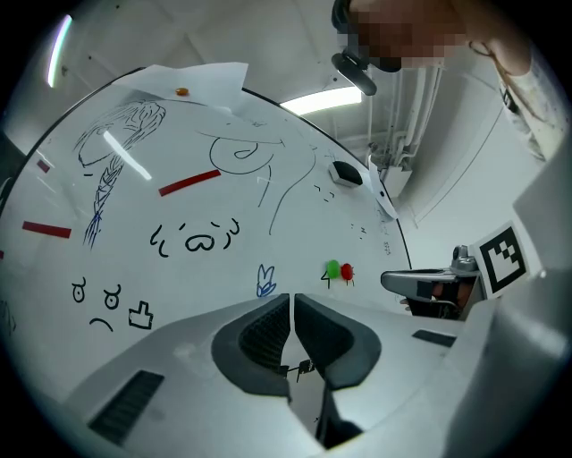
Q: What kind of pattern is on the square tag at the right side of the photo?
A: A black and white blocky pattern
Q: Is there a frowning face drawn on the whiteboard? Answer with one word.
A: Yes
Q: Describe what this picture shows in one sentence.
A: A wide-angle view past a dark gripper shows a whiteboard covered in marker doodles, with a few magnets and an eraser on it, and a person partly visible at the upper right.
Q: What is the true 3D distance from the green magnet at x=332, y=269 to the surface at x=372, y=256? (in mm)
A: 170
